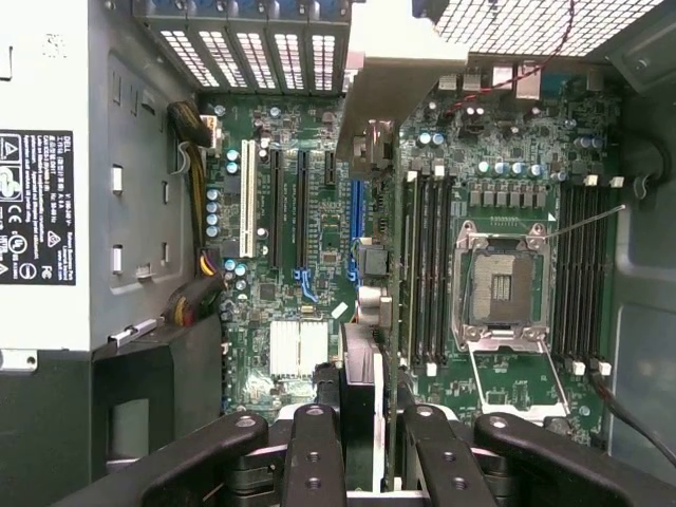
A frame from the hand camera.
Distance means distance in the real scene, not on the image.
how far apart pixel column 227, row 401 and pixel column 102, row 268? Looks like 0.175 meters.
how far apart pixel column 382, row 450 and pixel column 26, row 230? Looks like 0.167 meters.
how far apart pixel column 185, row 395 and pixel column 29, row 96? Looks like 0.159 meters.
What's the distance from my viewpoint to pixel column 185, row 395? Around 0.226 meters.
